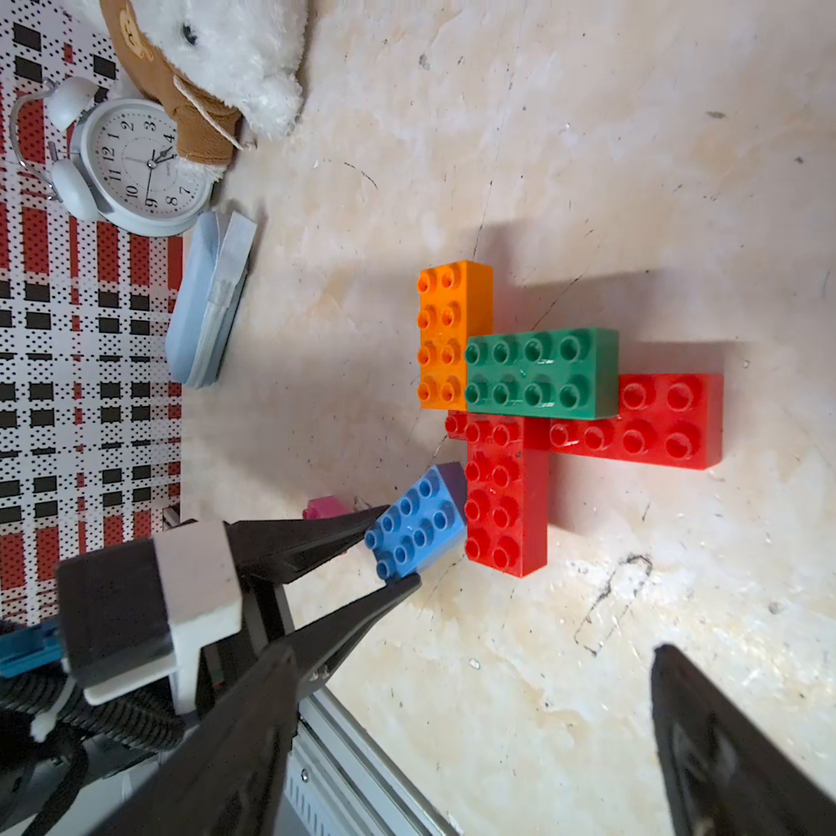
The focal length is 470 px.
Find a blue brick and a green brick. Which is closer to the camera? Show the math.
Blue brick: pixel (421, 527), depth ≈ 22.6 cm
Green brick: pixel (538, 373), depth ≈ 17.9 cm
Compare the depths: 17.9 < 22.6
Closer to the camera: green brick
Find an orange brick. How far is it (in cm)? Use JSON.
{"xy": [454, 285], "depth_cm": 20.7}
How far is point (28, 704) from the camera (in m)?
0.164
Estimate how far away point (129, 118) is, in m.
0.428
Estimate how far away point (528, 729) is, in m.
0.245
